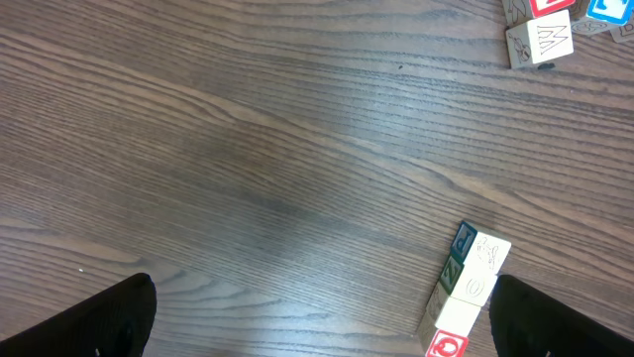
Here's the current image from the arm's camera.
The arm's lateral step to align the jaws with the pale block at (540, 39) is 16 cm right.
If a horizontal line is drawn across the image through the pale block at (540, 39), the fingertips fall below it.
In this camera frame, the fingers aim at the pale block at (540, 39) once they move up.
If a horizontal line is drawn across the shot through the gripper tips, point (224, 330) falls below it.
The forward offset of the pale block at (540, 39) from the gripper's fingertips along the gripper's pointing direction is 18 cm.
